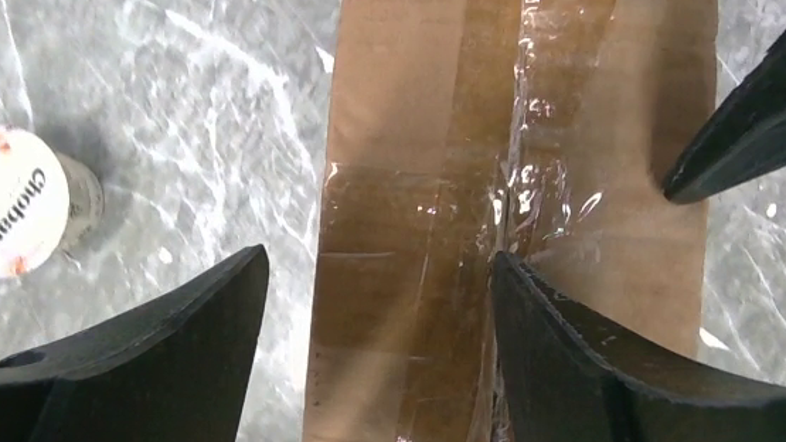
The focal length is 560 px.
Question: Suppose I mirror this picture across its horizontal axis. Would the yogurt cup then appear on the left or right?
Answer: left

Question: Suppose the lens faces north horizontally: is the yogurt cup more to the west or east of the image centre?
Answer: west

